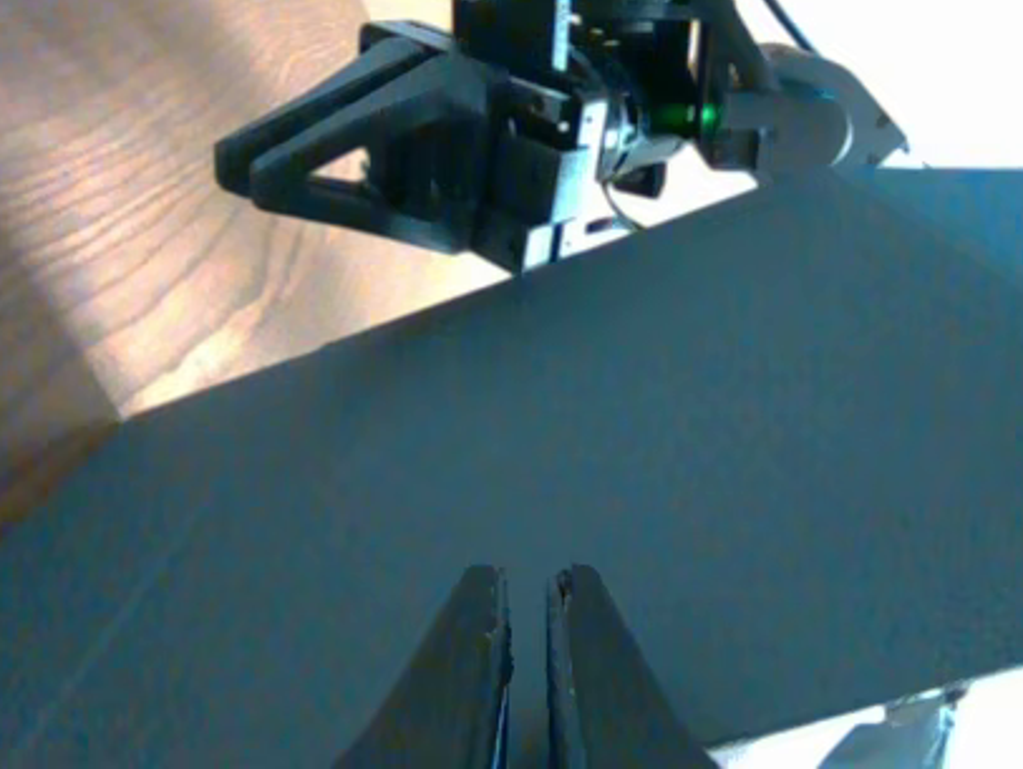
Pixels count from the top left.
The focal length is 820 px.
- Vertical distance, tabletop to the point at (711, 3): 26.2 centimetres
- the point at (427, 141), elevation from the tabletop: 14.8 centimetres
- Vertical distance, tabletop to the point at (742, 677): 20.2 centimetres
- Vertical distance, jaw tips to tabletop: 18.1 centimetres
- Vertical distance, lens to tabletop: 20.7 centimetres
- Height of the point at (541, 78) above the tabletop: 19.1 centimetres
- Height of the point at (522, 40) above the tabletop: 18.9 centimetres
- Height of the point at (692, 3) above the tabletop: 25.4 centimetres
